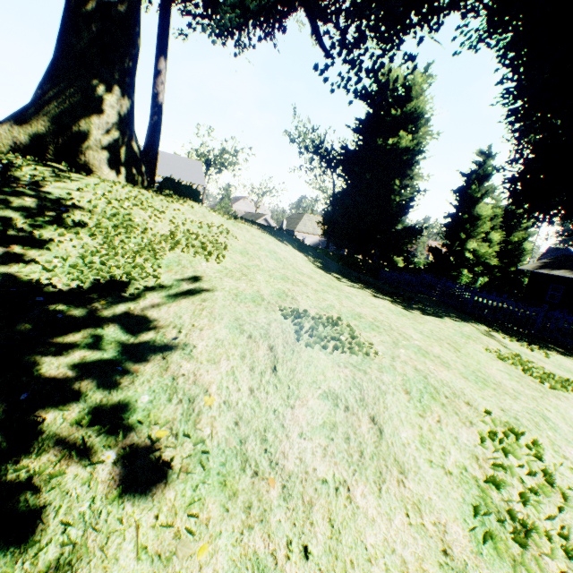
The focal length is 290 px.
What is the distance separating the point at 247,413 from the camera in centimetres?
294

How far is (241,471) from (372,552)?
115 centimetres

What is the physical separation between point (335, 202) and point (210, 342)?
35.2 metres

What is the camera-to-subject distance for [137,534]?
1.87 meters

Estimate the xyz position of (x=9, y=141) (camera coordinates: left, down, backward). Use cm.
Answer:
(786, -410, -812)

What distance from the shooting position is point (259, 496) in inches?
91.0

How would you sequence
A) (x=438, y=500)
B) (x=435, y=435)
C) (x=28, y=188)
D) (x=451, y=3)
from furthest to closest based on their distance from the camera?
(x=451, y=3)
(x=28, y=188)
(x=435, y=435)
(x=438, y=500)

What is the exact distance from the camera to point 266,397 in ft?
10.3

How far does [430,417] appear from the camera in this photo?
3.18 m

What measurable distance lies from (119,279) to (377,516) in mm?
4634

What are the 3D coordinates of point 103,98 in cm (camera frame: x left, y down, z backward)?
(539, -555, -843)

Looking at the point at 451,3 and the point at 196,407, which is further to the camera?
the point at 451,3

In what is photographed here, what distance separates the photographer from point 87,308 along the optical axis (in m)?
3.97

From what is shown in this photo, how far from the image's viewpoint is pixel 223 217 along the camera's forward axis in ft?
33.6

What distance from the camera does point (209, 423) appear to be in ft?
8.86

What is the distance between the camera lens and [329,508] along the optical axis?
2256 mm

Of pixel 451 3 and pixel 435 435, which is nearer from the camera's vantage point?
pixel 435 435

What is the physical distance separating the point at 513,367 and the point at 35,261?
8.67m

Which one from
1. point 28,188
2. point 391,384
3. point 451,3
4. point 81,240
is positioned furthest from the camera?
point 451,3

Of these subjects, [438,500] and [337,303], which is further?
[337,303]

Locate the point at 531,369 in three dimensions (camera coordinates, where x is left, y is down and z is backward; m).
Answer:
(-4.64, 1.57, -5.43)

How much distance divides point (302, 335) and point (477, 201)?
3736 cm

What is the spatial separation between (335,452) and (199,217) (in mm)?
8037
